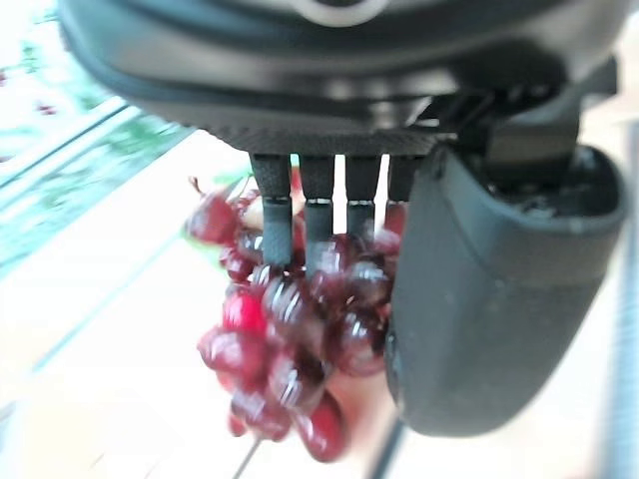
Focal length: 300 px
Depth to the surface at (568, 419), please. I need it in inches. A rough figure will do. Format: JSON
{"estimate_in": 5}
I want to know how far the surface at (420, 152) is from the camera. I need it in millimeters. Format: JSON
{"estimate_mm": 74}
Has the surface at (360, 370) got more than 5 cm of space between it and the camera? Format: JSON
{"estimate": true}
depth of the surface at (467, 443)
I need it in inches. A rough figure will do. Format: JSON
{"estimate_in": 5}
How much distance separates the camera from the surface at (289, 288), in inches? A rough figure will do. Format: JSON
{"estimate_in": 4}
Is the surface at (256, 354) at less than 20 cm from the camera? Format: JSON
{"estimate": true}
